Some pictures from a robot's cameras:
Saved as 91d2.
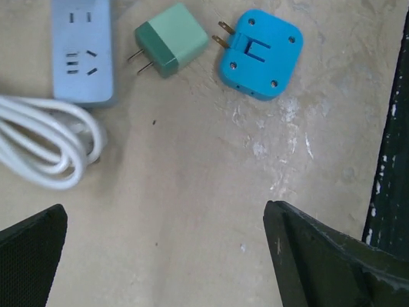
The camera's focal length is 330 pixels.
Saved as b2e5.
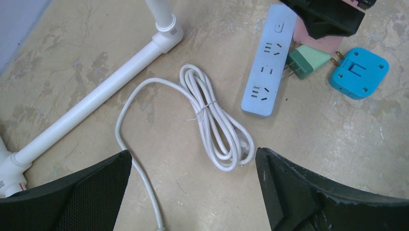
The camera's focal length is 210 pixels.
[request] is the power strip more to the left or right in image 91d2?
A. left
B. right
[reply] A
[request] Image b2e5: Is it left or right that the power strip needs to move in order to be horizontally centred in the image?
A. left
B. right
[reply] A
